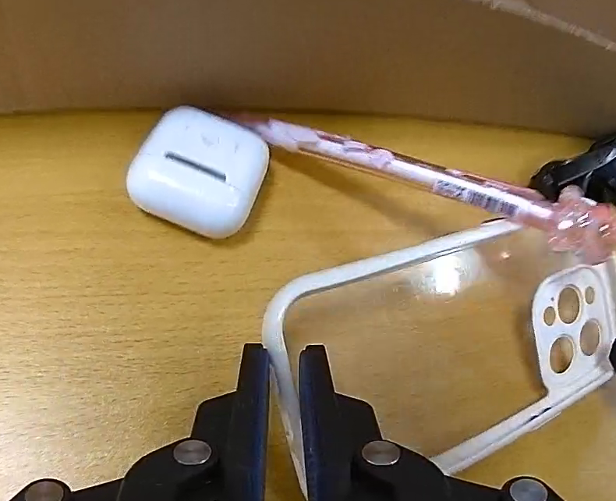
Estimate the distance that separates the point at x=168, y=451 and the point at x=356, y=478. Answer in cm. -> 3.4
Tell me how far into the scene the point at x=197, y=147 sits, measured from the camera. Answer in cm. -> 15.2
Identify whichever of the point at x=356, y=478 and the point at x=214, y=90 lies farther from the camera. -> point at x=214, y=90
